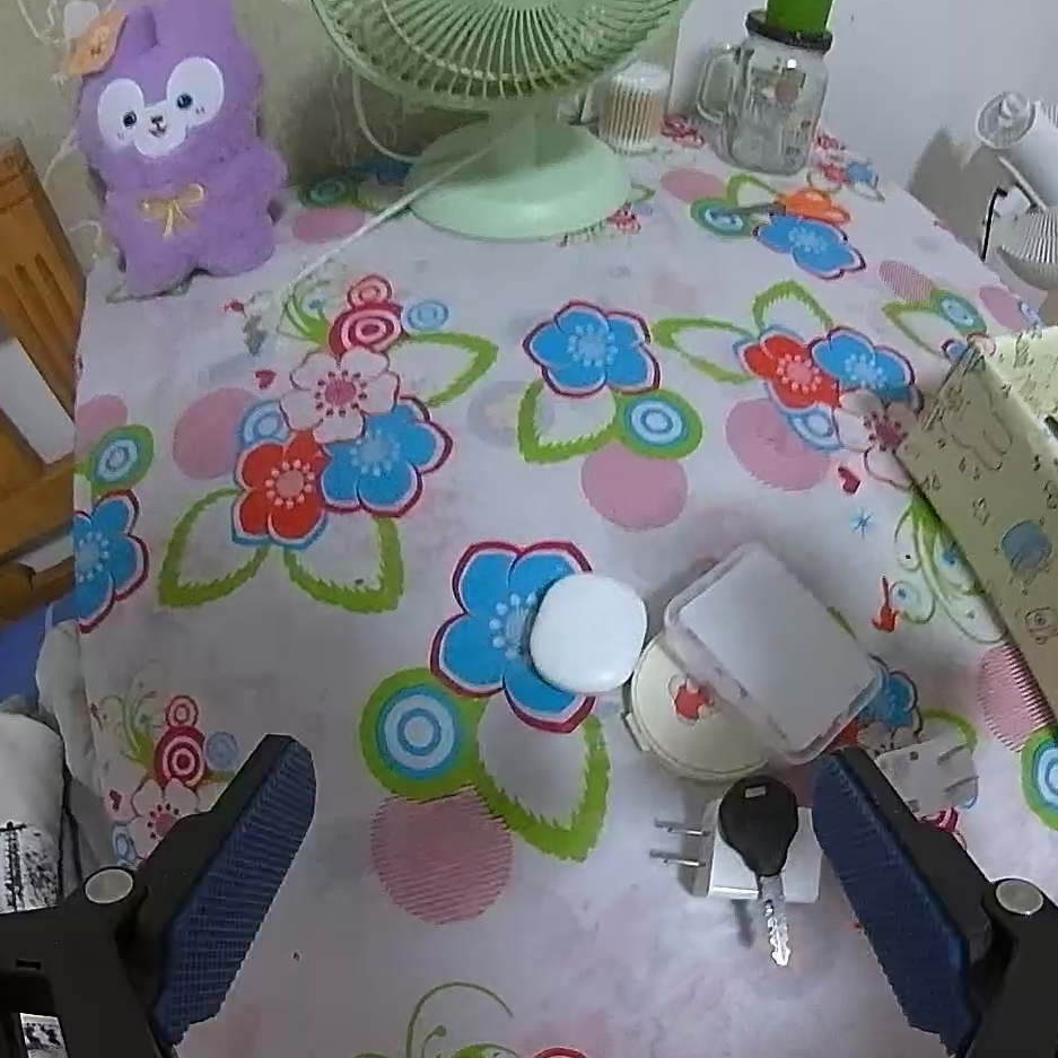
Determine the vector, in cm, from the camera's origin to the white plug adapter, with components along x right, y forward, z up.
5.7, 24.5, -12.0
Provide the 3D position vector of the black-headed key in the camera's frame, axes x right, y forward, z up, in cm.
7.6, 23.4, -11.1
